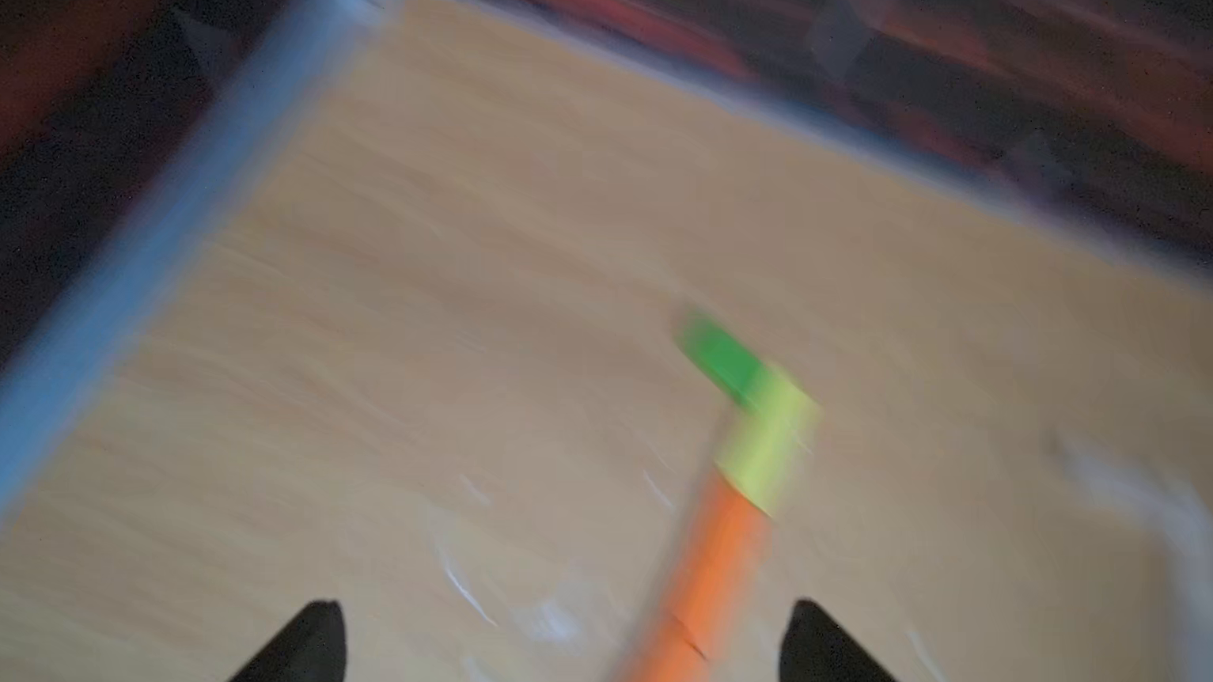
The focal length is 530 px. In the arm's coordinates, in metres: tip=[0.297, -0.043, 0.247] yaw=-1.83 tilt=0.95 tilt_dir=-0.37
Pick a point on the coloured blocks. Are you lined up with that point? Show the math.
Coloured blocks: pixel (709, 586)
Where the gripper would land if it went straight down: (482, 622)
Offset right in the picture ≈ 0.138 m
Offset up in the picture ≈ 0.018 m
Picture right, in the arm's axes = (cos(yaw), sin(yaw)) = (cos(-1.83), sin(-1.83)) = (-0.256, -0.967)
Picture up, in the arm's axes = (-sin(yaw), cos(yaw)) = (0.967, -0.256)
Move = offset right × picture right + offset up × picture up = 0.138 × (-0.256, -0.967) + 0.018 × (0.967, -0.256) = (-0.018, -0.138) m
Goal = tip + move = (0.297, -0.043) + (-0.018, -0.138) = (0.279, -0.181) m
Length of the move = √((-0.018)² + (-0.138)²) = 0.139 m
Lined up (within 0.02 m)? 0.139 ≥ 0.02, so no
